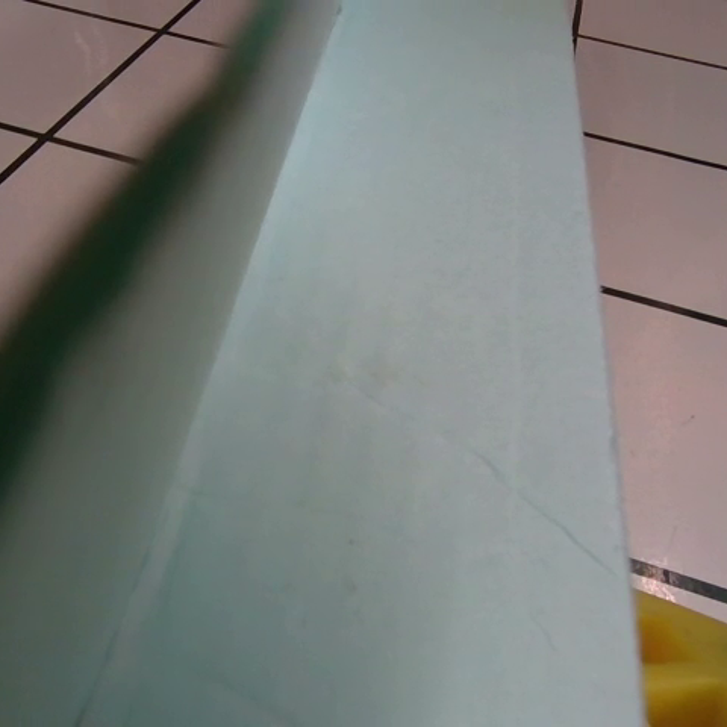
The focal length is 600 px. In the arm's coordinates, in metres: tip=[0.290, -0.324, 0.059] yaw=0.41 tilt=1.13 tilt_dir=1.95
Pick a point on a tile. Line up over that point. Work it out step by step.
Tile: pixel (658, 102)
Where the gripper would land: (320, 660)
Error right in the image ≈ 0.163 m
Error up in the image ≈ 0.255 m
Image right, in the arm's axes = (cos(yaw), sin(yaw)) = (cos(0.41), sin(0.41)) = (0.917, 0.399)
Image up, in the arm's axes = (-sin(yaw), cos(yaw)) = (-0.399, 0.917)
Move = error right × image right + error up × image up = 0.163 × (0.917, 0.399) + 0.255 × (-0.399, 0.917) = (0.048, 0.299) m
Goal = tip + move = (0.290, -0.324) + (0.048, 0.299) = (0.338, -0.025) m
Length of the move = √(0.048² + 0.299²) = 0.303 m
Lined up already (within 0.02 m)? 0.303 ≥ 0.02, so no
